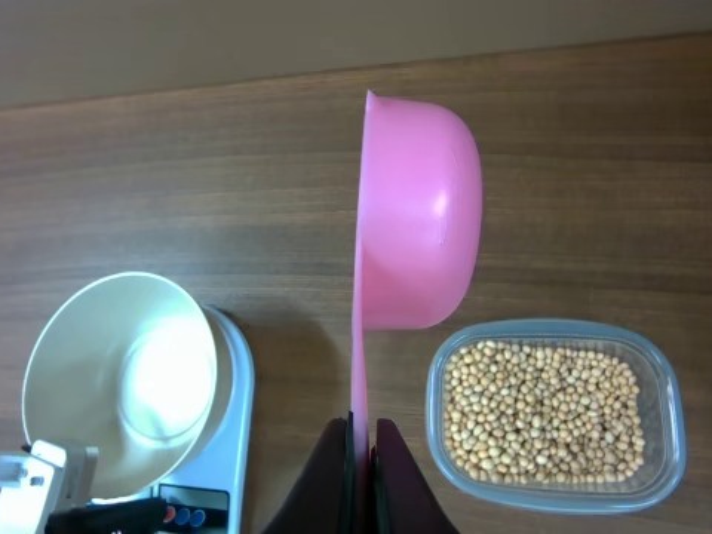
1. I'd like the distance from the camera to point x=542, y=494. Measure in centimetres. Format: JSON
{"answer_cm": 30.7}
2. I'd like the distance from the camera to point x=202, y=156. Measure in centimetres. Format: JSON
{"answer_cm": 53.3}
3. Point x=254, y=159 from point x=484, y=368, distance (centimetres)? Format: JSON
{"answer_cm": 32.5}
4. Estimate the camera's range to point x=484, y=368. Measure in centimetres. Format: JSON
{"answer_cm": 33.9}
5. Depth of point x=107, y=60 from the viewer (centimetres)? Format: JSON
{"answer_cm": 53.1}
